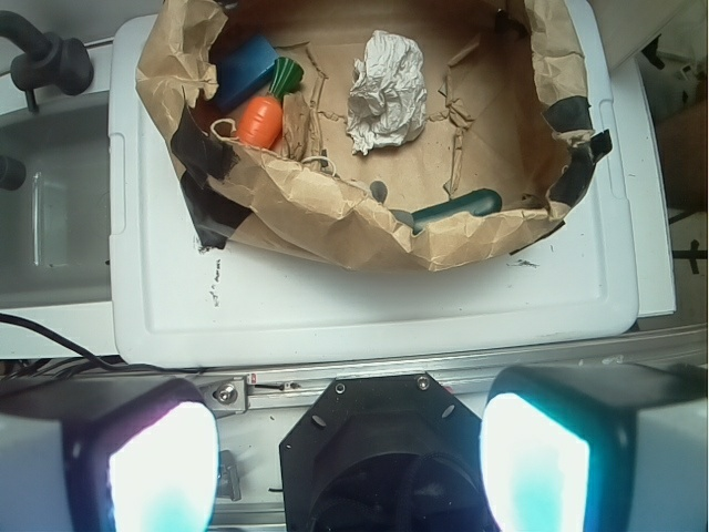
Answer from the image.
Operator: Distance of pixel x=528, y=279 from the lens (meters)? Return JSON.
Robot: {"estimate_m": 0.272}
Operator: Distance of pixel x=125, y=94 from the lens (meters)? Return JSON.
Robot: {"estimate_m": 0.285}
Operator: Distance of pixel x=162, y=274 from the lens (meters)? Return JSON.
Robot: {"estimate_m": 0.278}
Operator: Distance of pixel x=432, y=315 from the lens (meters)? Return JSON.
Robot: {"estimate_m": 0.271}
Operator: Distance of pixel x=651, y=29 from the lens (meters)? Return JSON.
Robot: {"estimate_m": 0.223}
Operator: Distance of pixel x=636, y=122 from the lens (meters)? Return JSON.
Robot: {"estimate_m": 0.281}
